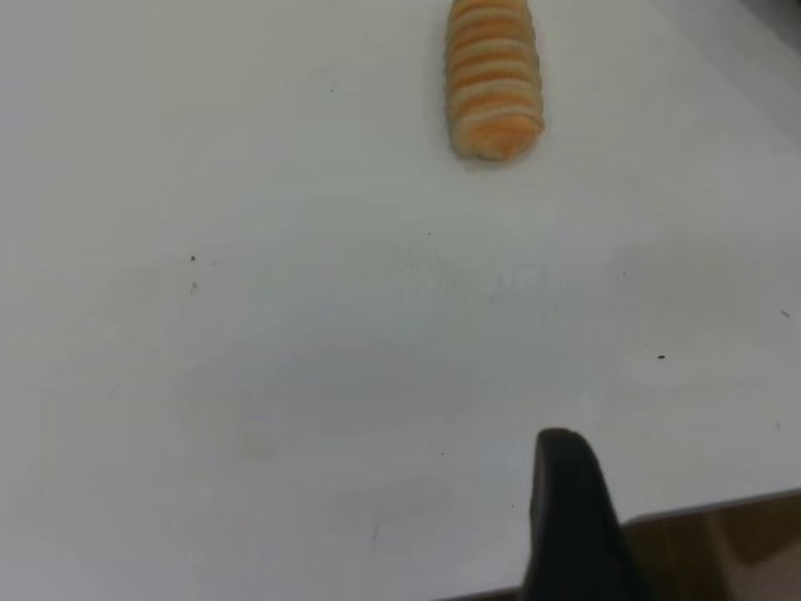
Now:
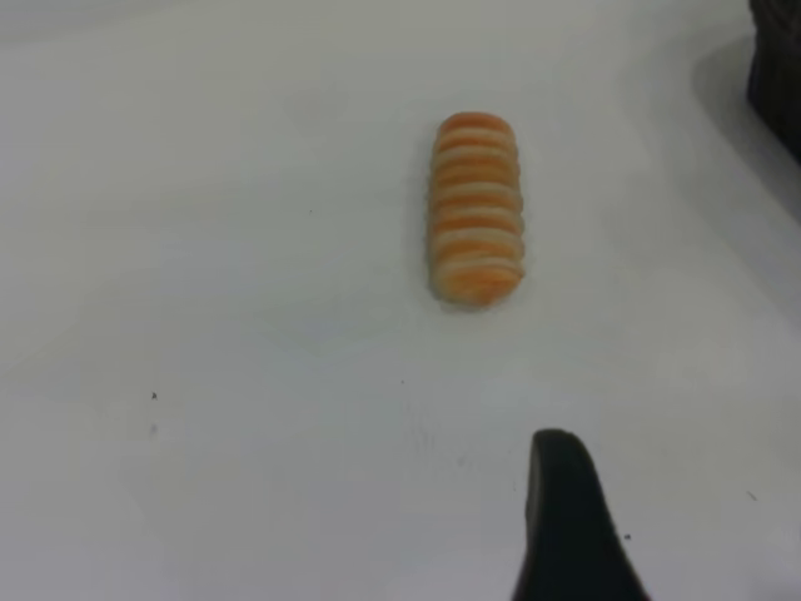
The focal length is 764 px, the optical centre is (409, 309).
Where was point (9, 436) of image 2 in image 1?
[56, 296]
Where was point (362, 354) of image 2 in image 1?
[388, 212]
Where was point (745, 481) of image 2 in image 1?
[776, 306]
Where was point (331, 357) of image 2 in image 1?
[358, 215]
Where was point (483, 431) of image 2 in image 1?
[511, 273]
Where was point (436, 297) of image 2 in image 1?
[458, 157]
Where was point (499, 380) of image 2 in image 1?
[524, 227]
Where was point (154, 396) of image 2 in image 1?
[191, 255]
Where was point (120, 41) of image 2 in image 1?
out of view
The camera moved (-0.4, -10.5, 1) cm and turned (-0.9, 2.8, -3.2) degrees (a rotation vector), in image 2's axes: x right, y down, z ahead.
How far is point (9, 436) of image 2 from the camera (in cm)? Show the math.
In image 1: (56, 296)
Lens distortion: small
Corrected for the turn = (56, 296) rotated by (0.9, -2.8, 3.2) degrees = (11, 262)
Disparity in y = 262 − 436 = -174 px
Pixels from centre = 262 − 309 = -47 px
Depth = (focal length × move down − pixels from centre × move ahead) / disparity = (764 × (-10.5) − (-47) × 1) / (-174) = (-8022 − (-47)) / (-174) = -7975 / (-174) = 45.8 cm
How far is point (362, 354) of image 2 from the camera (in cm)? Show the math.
In image 1: (388, 212)
Lens distortion: small
Corrected for the turn = (388, 212) rotated by (0.9, -2.8, 3.2) degrees = (356, 197)
Disparity in y = 197 − 354 = -157 px
Pixels from centre = 197 − 309 = -112 px
Depth = (focal length × move down − pixels from centre × move ahead) / disparity = (764 × (-10.5) − (-112) × 1) / (-157) = (-8022 − (-112)) / (-157) = -7910 / (-157) = 50.4 cm
